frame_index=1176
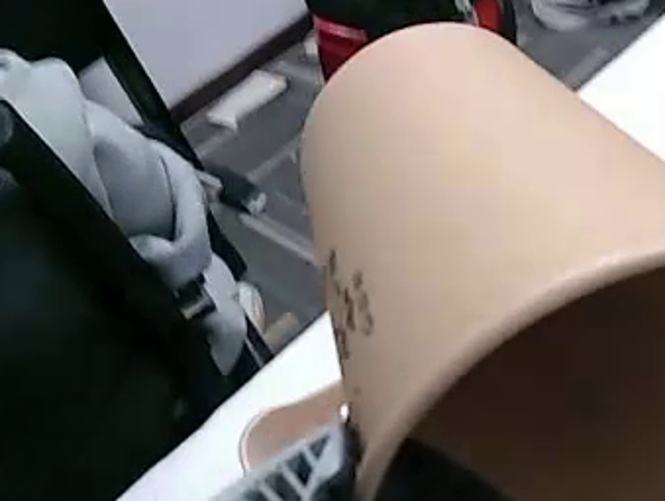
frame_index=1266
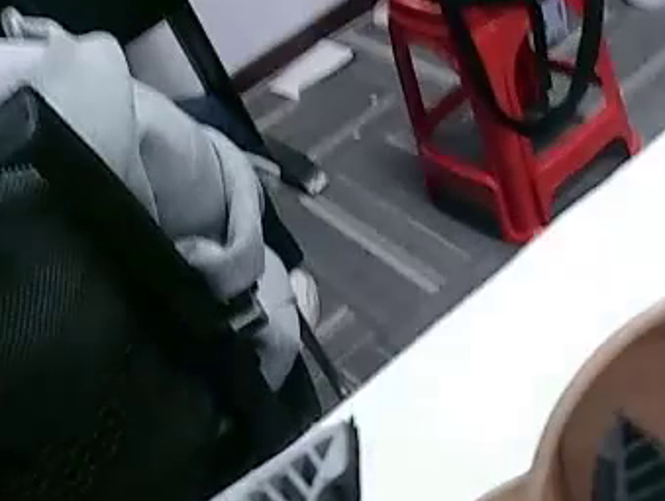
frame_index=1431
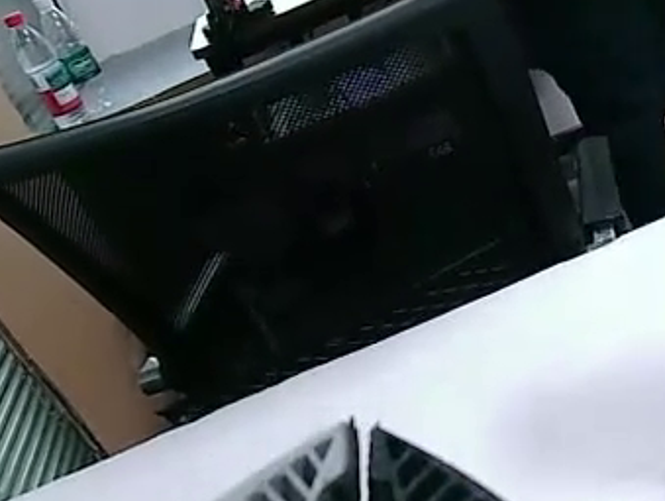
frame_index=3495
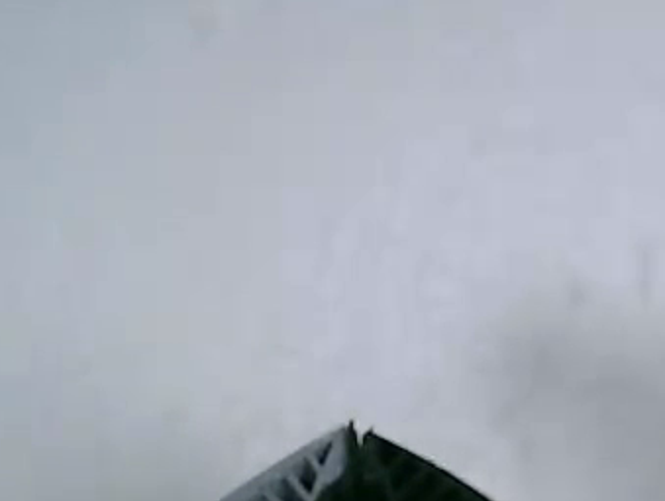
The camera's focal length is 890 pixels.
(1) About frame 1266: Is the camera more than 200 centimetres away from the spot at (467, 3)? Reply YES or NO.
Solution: NO
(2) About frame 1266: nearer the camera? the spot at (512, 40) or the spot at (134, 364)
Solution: That's the spot at (134, 364).
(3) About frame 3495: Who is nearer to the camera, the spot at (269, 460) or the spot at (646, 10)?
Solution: The spot at (269, 460), I think.
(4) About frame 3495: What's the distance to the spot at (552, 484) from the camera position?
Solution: I'd estimate 21.3 centimetres.
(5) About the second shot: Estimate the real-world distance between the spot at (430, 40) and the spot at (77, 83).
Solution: It's about 90.1 centimetres.
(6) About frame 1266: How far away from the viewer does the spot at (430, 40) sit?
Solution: Approximately 141.4 centimetres.
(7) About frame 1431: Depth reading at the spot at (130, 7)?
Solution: 245.4 centimetres.
